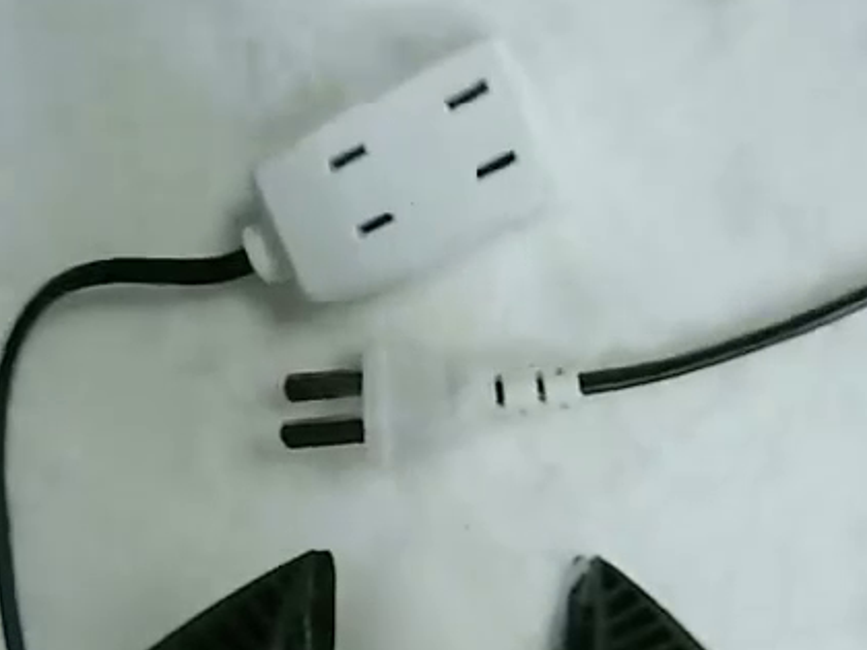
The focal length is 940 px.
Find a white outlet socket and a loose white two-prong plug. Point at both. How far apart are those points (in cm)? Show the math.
White outlet socket: pixel (399, 168), depth ≈ 16.7 cm
Loose white two-prong plug: pixel (420, 395), depth ≈ 18.4 cm
Offset across the image ≈ 4.0 cm
Depth offset = 18.4 - 16.7 = 1.7 cm
Distance = sqrt(offset across the image^2 + depth offset^2) = sqrt(4.0^2 + 1.7^2) = 4.3 cm
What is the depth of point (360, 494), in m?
0.19
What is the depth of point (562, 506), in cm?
18.0
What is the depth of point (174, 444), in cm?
19.9
